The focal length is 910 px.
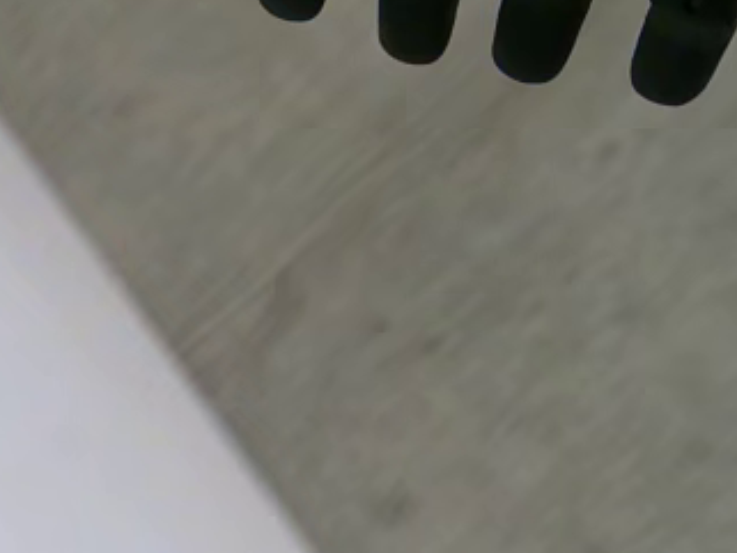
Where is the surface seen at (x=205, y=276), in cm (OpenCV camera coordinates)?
(-13.5, 0.0, 74.6)

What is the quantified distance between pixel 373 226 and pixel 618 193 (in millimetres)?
178

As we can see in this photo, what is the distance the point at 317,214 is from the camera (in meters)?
0.731

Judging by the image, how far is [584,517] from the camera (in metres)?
0.630

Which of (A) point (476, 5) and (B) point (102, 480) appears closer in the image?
(B) point (102, 480)

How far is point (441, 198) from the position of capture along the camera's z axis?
2.319ft

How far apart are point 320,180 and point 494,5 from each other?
0.606ft

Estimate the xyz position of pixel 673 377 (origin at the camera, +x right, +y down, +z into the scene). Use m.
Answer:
(0.204, 0.070, 0.636)

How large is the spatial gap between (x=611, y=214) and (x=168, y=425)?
0.345 m

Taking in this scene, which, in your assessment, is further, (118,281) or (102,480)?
(118,281)

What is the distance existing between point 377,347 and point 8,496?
1.207 feet

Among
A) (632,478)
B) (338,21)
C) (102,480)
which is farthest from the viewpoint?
(338,21)

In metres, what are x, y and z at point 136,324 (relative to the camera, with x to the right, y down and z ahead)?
(-0.189, 0.039, 0.722)

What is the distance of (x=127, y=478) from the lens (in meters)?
0.481

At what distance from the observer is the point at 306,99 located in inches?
29.75

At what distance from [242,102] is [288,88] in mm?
41

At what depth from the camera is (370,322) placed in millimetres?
700

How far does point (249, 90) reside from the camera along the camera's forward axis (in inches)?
30.36

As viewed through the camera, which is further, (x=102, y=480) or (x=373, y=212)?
(x=373, y=212)

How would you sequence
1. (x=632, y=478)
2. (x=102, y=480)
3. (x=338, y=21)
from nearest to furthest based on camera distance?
(x=102, y=480) → (x=632, y=478) → (x=338, y=21)

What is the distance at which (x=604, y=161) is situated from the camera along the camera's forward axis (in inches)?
26.83

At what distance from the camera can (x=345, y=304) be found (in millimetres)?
709

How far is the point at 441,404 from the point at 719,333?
19.1 cm
